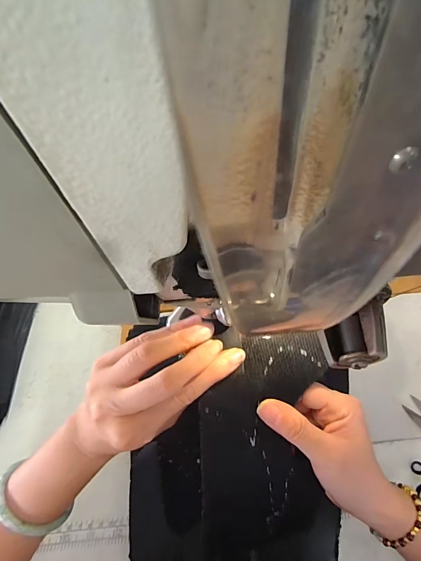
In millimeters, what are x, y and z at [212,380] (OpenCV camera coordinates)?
(4, 65, 221)

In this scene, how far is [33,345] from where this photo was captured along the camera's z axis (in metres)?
0.489

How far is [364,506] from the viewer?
8.32 inches

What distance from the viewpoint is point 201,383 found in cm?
21.8

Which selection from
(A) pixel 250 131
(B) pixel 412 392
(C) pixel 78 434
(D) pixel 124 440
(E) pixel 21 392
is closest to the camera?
(A) pixel 250 131

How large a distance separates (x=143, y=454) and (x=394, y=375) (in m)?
0.301

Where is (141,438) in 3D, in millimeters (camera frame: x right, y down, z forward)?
(-40, 97, 211)

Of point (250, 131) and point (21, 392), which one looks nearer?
point (250, 131)

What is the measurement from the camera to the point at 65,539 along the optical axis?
35.0 cm

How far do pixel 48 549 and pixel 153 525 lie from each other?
108 mm

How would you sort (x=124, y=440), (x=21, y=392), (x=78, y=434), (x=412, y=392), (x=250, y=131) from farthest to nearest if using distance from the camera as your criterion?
(x=21, y=392) → (x=412, y=392) → (x=78, y=434) → (x=124, y=440) → (x=250, y=131)

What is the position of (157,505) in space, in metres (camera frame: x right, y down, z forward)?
(-0.049, 0.224, 0.338)

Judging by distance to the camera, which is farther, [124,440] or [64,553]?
[64,553]

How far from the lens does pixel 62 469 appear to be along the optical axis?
0.866 feet

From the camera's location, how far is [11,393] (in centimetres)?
45.0

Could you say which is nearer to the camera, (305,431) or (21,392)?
(305,431)

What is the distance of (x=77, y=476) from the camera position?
0.883 feet

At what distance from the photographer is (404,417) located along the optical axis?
364 mm

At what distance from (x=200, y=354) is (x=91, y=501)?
0.261 metres

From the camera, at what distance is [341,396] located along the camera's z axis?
22.8 cm

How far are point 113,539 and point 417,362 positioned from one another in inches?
15.27

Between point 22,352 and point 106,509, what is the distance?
23.3 cm

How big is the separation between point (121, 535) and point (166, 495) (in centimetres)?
5.9
